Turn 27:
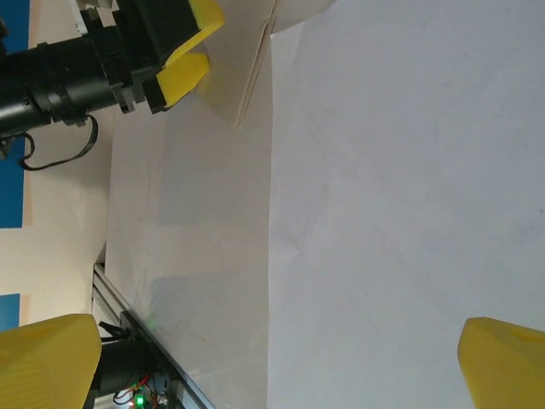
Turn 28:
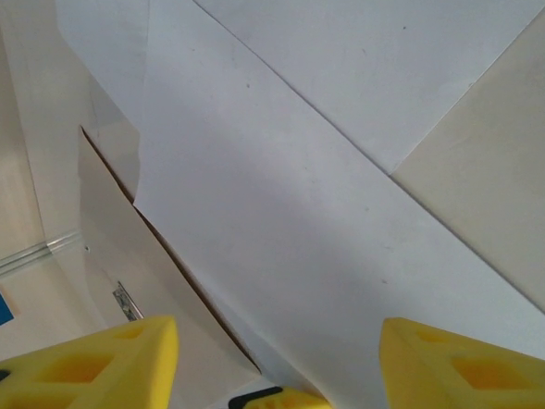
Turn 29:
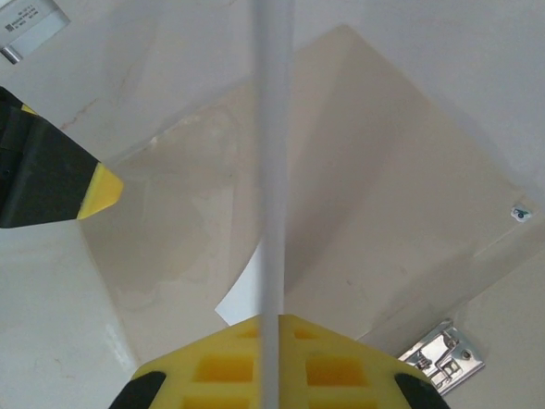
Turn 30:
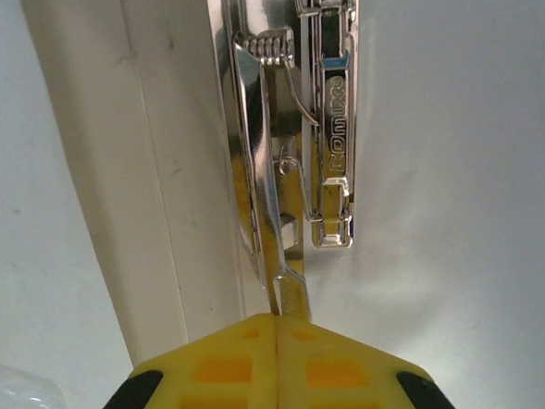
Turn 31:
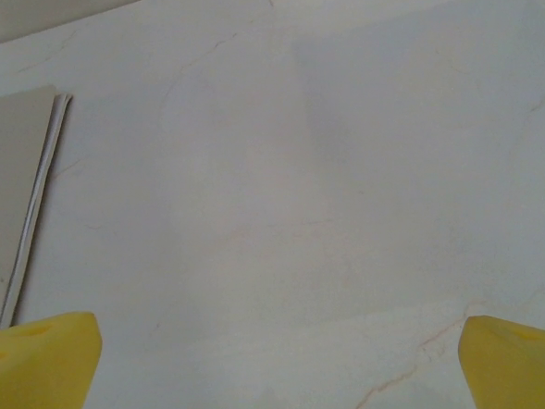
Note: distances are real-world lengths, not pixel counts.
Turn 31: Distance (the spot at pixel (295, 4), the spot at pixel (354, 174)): 193 mm
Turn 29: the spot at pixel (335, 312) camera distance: 258 mm
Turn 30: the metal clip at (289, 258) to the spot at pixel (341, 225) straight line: 16 mm
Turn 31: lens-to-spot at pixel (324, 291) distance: 176 mm
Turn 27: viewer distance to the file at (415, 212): 192 mm
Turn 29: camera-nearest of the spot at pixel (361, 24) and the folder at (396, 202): the folder at (396, 202)
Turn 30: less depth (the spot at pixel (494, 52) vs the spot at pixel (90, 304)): the spot at pixel (494, 52)
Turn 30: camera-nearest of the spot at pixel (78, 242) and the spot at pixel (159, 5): the spot at pixel (159, 5)
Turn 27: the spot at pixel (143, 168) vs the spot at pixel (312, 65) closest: the spot at pixel (312, 65)
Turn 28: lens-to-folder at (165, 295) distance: 395 mm
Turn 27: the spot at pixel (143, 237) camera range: 521 mm
